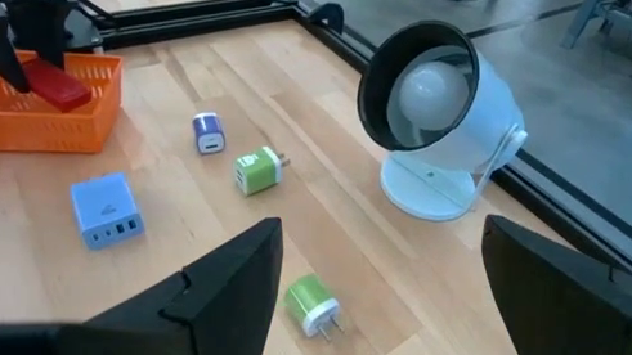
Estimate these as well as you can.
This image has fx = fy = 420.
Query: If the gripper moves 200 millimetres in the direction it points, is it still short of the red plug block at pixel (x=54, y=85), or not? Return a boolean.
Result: true
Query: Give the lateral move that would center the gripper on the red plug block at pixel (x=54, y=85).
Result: 30 centimetres to the left
